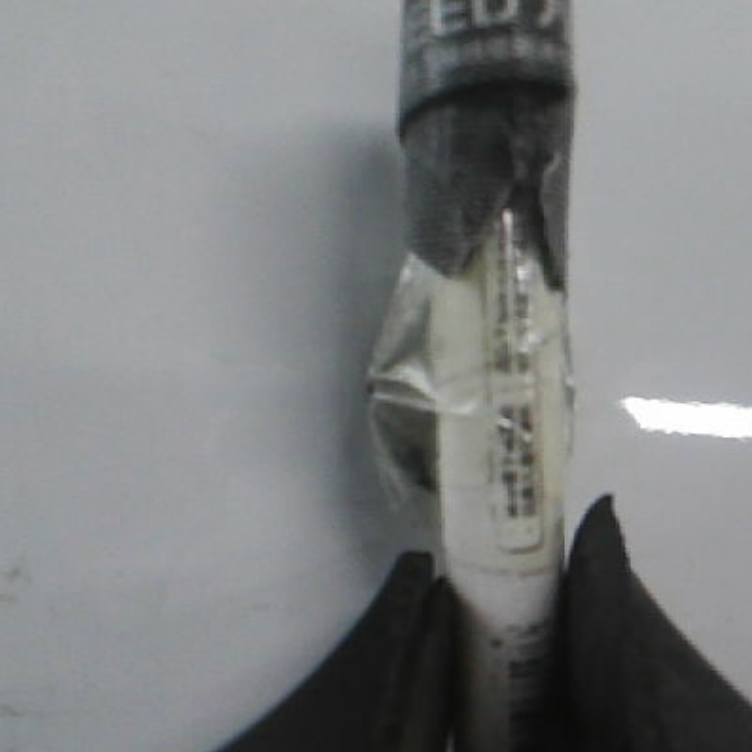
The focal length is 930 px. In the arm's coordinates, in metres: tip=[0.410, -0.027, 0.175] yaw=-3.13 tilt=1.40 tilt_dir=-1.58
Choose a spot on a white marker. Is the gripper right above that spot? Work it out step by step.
White marker: at (504, 474)
Where the gripper would land: (511, 679)
Gap right in the picture ≈ -0.006 m
Gap up in the picture ≈ 0.000 m
Picture right, in the arm's axes = (cos(yaw), sin(yaw)) = (cos(-3.13), sin(-3.13)) = (-1.000, -0.012)
Picture up, in the arm's axes = (-sin(yaw), cos(yaw)) = (0.012, -1.000)
Move = gap right × picture right + gap up × picture up = -0.006 × (-1.000, -0.012) + 0.000 × (0.012, -1.000) = (0.006, 0.000) m
Target = tip + move = (0.410, -0.027) + (0.006, 0.000) = (0.416, -0.027) m
Length of the move = √(0.006² + 0.000²) = 0.006 m
Lined up (within 0.02 m)? 0.006 < 0.02, so yes
